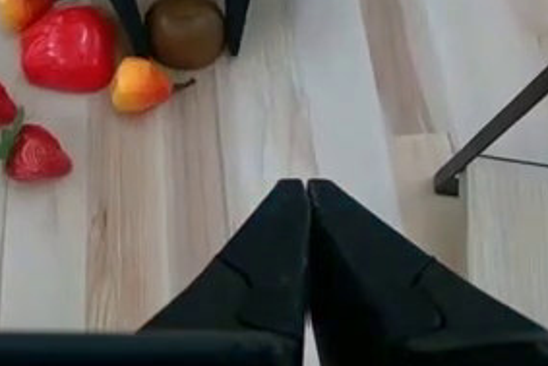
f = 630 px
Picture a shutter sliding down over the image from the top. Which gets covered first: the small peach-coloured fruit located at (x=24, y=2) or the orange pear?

the small peach-coloured fruit

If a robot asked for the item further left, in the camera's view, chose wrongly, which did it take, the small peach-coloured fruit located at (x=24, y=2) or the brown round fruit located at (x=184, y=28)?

the brown round fruit

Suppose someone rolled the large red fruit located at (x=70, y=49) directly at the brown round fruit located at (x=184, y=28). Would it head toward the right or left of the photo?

right

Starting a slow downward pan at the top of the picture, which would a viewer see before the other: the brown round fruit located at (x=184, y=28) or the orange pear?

the brown round fruit

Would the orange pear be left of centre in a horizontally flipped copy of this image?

no

